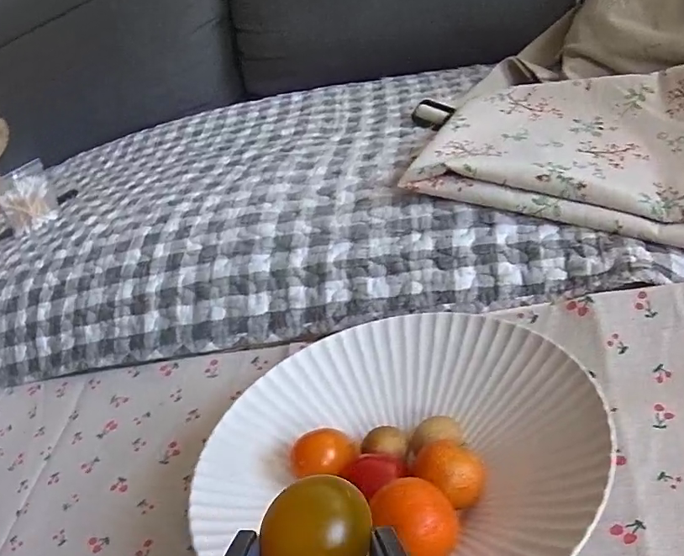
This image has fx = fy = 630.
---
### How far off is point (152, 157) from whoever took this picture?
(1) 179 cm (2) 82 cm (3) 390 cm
2

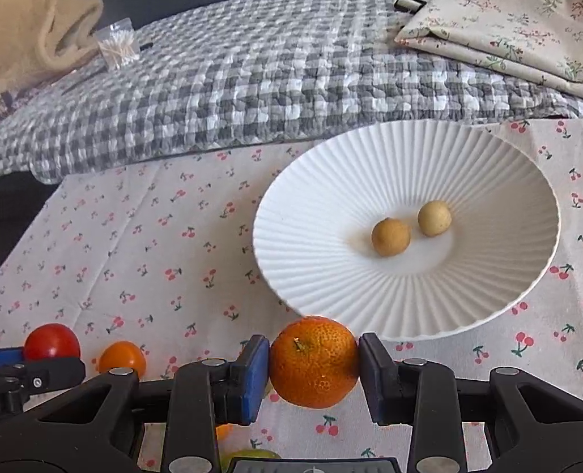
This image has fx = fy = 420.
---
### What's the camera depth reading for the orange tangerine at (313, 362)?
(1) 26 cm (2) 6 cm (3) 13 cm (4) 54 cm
3

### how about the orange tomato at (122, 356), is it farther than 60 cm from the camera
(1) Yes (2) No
2

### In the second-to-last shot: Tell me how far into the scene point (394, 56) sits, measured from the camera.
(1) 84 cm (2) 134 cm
1

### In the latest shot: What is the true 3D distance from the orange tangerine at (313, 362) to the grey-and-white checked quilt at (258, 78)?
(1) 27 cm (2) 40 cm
2

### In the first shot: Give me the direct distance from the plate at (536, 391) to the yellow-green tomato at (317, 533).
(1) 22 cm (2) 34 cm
1

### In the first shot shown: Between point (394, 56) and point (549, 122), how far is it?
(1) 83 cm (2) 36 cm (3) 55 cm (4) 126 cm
2

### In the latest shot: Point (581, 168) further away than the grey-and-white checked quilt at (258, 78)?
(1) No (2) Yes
1

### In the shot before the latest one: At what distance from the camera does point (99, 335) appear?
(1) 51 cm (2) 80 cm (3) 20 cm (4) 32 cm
1

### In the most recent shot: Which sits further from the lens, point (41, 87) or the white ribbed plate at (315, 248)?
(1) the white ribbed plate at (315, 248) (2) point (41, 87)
2

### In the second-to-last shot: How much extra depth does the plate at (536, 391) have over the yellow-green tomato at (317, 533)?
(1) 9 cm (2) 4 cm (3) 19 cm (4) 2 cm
3

